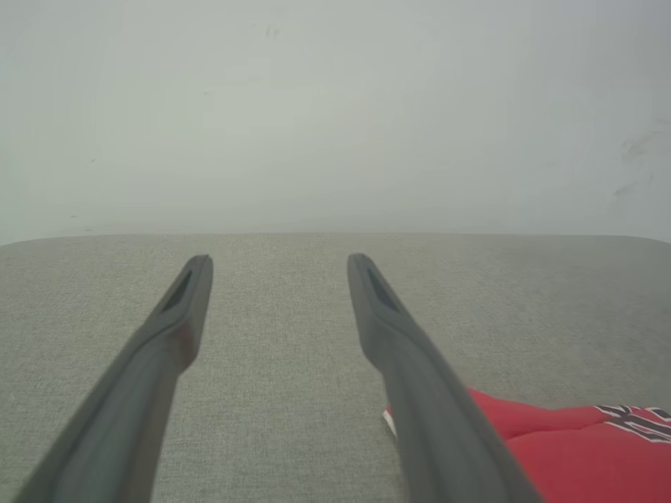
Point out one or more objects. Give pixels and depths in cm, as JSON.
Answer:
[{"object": "garment", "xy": [588, 454], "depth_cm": 21.2}]

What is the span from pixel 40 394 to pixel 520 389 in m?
0.368

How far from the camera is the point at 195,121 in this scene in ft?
1.807

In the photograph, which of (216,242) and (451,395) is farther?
(216,242)

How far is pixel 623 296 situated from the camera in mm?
421

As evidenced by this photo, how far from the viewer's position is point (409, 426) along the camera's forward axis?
0.214 feet

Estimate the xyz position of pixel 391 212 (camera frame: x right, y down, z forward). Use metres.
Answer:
(0.109, -0.081, 0.707)

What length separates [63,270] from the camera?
357 mm

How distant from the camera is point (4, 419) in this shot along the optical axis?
20.7 cm

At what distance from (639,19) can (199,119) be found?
29.86 inches

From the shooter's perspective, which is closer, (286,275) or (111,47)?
(286,275)

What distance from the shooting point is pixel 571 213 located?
0.781 m

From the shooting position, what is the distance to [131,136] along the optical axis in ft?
1.792

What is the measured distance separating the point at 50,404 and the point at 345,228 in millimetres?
559

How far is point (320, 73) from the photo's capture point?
0.545 meters

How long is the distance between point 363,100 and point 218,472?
0.554 m

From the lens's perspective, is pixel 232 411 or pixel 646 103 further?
pixel 646 103

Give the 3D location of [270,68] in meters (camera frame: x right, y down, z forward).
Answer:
(-0.103, -0.293, 0.527)
